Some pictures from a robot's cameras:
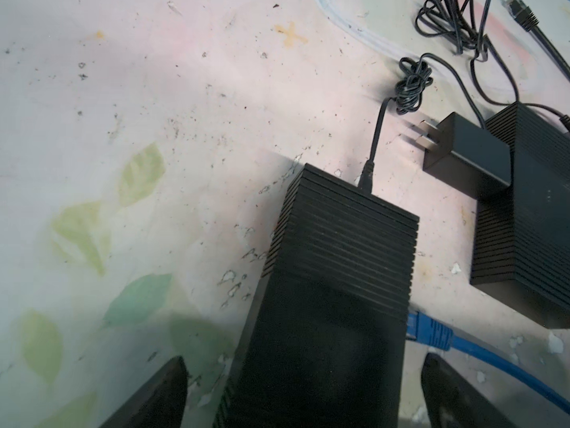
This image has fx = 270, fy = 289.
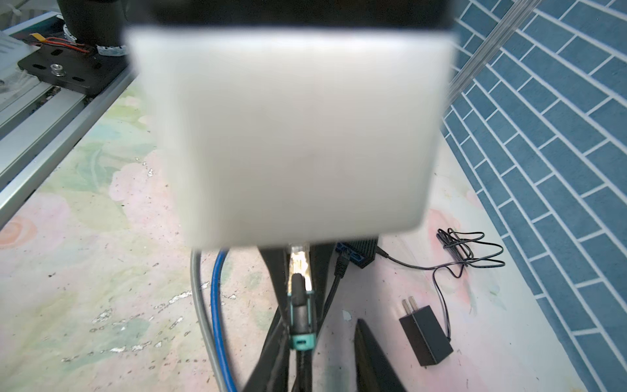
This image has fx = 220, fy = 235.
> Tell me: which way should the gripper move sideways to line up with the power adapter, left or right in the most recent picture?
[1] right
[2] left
[1]
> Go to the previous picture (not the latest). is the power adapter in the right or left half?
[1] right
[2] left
[1]
